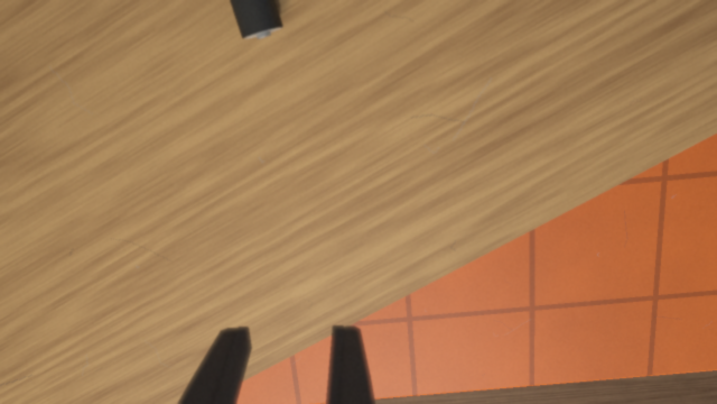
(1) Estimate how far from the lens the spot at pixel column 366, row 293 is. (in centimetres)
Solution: It's about 21.1 cm away.
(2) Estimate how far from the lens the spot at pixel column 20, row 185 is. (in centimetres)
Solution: It's about 19.7 cm away.
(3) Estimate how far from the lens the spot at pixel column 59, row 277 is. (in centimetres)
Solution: It's about 20.8 cm away.
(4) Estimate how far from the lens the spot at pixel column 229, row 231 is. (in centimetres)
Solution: It's about 20.3 cm away.
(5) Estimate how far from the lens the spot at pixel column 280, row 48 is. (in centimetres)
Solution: It's about 18.4 cm away.
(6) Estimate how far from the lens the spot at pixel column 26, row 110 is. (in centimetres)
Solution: It's about 18.9 cm away.
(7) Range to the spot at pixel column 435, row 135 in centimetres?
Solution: Its depth is about 19.3 cm.
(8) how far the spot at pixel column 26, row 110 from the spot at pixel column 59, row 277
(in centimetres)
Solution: I get 6.5 cm.
